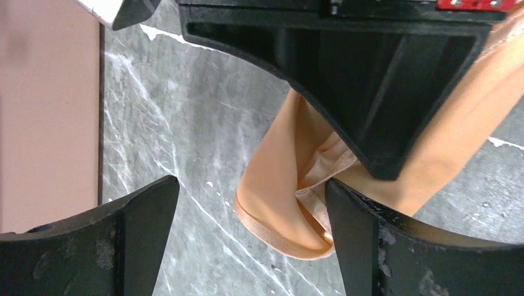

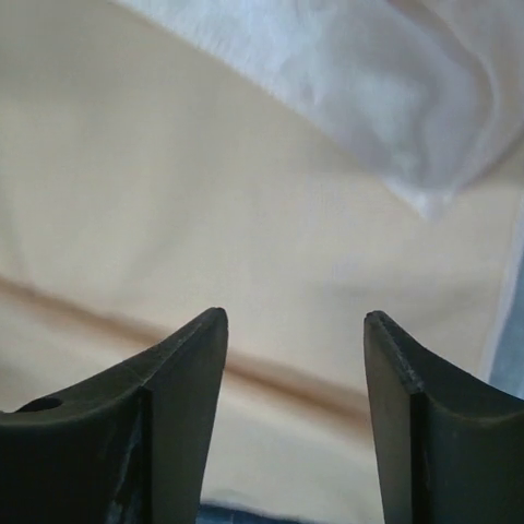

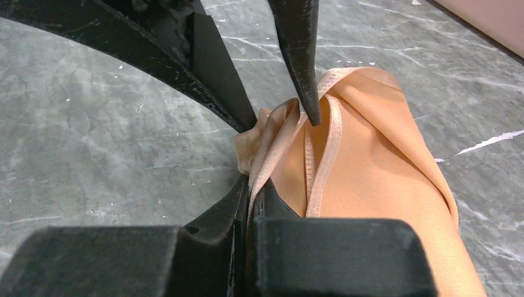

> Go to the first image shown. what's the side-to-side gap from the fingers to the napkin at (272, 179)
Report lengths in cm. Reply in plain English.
1.3 cm right, roughly.
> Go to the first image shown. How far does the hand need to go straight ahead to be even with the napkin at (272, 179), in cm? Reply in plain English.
Looks like 0.7 cm.
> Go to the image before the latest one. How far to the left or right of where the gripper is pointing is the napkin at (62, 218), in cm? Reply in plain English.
11.5 cm left.
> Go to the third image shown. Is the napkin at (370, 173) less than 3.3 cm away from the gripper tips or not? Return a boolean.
False
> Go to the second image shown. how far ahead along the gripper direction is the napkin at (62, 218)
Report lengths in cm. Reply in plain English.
Close to 7.8 cm.
